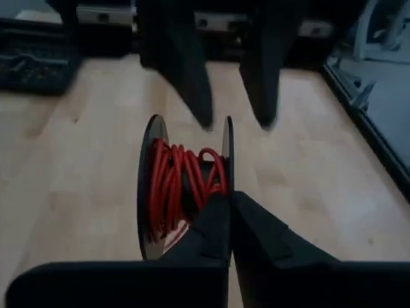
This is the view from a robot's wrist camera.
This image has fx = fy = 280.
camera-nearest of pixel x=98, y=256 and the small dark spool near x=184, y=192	small dark spool near x=184, y=192
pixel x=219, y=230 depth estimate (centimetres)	7.1
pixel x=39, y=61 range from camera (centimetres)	47.7
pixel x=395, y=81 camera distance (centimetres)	259.5
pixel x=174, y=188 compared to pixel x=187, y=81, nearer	pixel x=174, y=188
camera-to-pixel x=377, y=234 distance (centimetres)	34.0
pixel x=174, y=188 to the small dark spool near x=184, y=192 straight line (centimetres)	0.5
